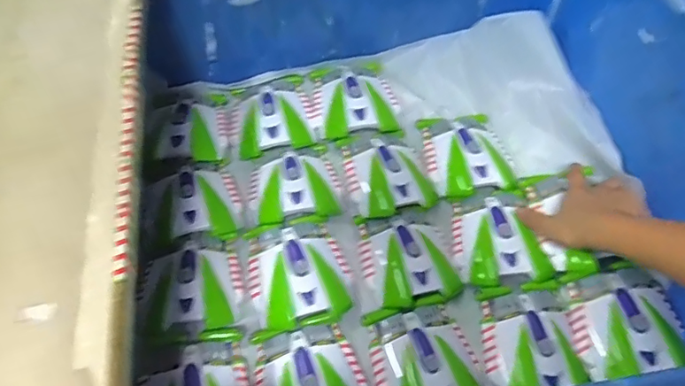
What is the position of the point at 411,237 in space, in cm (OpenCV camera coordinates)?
(7.4, 4.8, 57.4)

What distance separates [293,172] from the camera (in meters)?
0.61

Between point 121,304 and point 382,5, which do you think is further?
point 382,5

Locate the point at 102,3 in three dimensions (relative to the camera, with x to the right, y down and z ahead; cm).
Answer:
(-18.9, -14.8, 41.7)

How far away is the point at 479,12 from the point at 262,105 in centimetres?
29.4

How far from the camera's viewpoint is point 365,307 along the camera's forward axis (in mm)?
555

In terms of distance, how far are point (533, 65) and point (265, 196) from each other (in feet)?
1.18

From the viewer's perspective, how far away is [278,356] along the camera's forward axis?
52.0cm

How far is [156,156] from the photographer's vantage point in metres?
0.61

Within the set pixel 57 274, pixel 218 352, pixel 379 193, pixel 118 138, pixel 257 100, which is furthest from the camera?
pixel 257 100

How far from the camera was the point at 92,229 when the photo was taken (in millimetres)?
326

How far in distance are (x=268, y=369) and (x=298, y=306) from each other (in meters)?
0.07

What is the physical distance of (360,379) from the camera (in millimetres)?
523

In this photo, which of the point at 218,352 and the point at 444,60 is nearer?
the point at 218,352

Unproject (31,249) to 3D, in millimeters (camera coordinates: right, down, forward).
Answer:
(-186, 34, 318)

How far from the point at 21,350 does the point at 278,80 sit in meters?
0.48

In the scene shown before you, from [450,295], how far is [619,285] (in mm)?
164

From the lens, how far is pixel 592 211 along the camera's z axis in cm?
50.1

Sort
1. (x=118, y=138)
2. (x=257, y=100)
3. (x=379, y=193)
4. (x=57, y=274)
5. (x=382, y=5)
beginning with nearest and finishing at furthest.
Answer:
(x=57, y=274) → (x=118, y=138) → (x=379, y=193) → (x=257, y=100) → (x=382, y=5)

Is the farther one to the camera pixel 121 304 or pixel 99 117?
pixel 99 117

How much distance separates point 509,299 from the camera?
1.756ft

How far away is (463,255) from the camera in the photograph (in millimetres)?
578

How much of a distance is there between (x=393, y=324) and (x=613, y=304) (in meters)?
0.22
